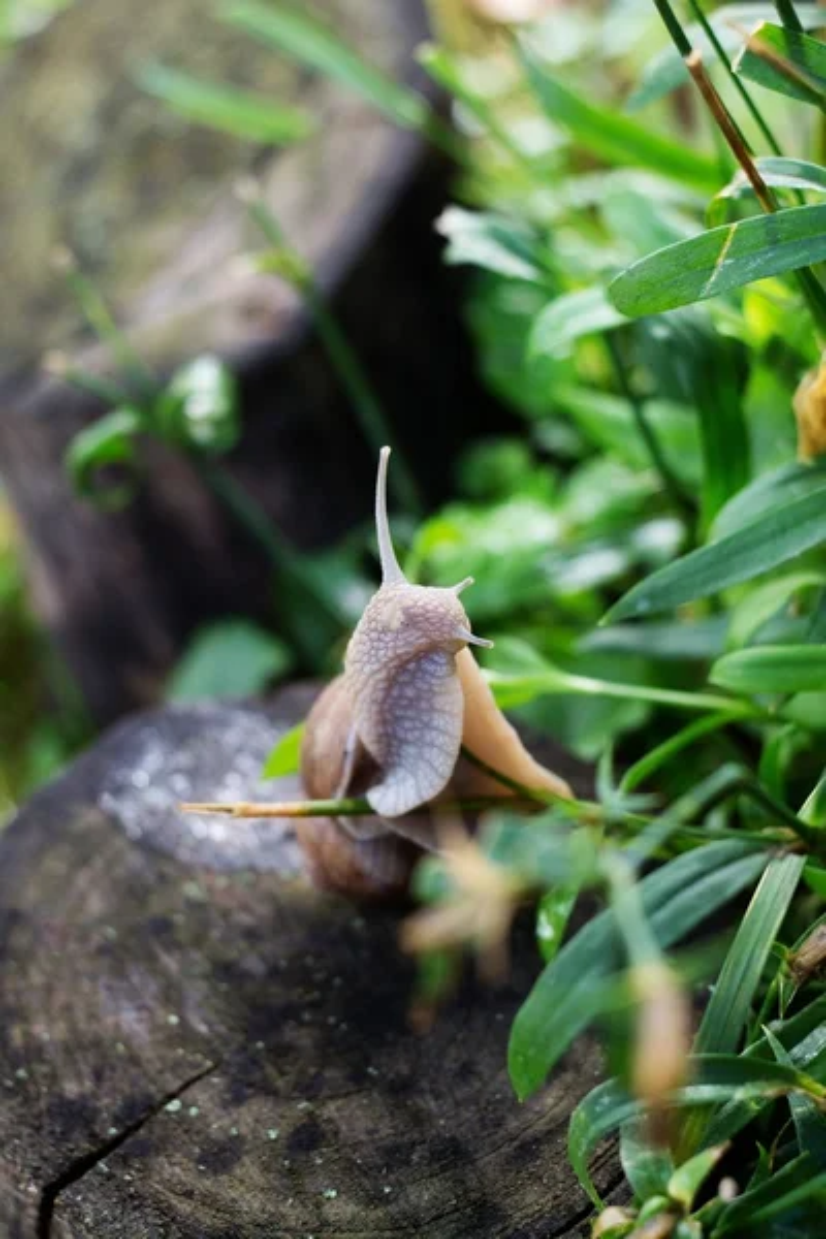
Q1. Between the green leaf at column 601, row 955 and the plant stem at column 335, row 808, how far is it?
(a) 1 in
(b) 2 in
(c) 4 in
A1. b

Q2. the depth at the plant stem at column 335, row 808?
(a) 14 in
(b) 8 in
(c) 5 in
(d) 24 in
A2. a

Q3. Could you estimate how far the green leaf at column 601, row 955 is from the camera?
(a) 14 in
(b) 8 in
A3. a

